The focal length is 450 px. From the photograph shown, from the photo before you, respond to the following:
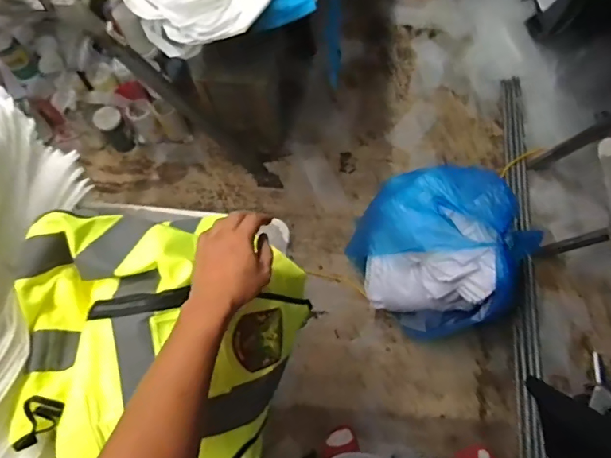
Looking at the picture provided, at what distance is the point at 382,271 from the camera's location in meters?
1.436

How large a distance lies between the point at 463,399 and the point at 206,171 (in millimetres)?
1264

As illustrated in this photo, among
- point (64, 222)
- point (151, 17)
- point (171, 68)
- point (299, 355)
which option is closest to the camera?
point (64, 222)

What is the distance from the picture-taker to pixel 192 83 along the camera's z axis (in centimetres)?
148.1

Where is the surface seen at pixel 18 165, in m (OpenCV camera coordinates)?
(-0.403, -0.089, 0.642)

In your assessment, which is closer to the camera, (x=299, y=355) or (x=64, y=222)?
(x=64, y=222)

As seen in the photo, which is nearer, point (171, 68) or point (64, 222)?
point (64, 222)

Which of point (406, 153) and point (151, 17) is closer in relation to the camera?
point (151, 17)

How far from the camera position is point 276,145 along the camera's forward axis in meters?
1.711

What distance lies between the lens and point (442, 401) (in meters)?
1.457

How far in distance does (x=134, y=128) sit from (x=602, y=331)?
188.0 centimetres

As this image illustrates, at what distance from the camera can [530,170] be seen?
5.734ft

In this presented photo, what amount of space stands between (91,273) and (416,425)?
1.180m

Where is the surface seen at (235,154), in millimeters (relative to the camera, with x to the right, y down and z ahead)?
(-263, -282, 1706)

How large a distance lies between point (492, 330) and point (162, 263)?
1.337 metres

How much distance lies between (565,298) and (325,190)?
0.963 metres

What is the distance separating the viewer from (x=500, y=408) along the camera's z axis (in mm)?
1465

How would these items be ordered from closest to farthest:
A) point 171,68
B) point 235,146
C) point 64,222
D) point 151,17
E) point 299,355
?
point 64,222 < point 151,17 < point 299,355 < point 235,146 < point 171,68

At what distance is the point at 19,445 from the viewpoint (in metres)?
0.502

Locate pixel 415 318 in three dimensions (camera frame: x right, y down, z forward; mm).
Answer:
(370, 300, 1492)

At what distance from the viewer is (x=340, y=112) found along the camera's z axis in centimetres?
177.0

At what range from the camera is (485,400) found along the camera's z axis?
1.485m

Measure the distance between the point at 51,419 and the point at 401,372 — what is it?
1183mm
